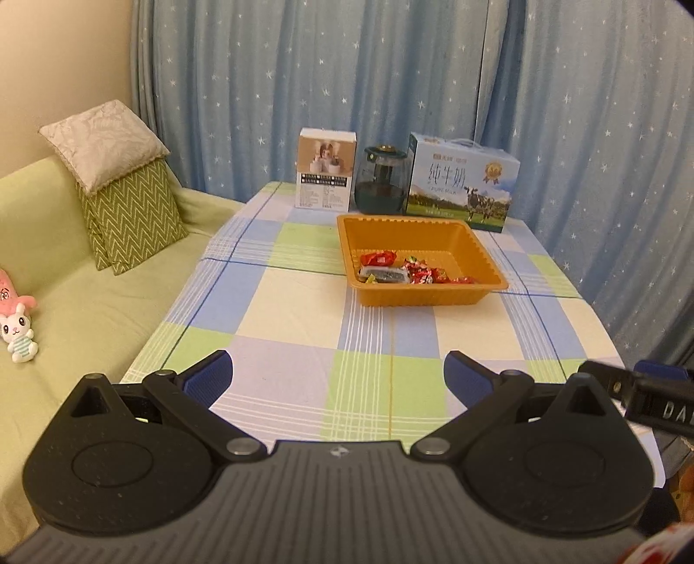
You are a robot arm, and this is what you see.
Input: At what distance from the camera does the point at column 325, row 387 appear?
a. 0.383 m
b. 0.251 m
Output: a
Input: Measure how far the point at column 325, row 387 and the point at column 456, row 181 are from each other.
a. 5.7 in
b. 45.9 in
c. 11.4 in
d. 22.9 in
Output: d
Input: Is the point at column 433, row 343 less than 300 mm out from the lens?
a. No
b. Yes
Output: a
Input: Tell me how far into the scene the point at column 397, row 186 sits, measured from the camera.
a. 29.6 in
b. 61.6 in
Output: a
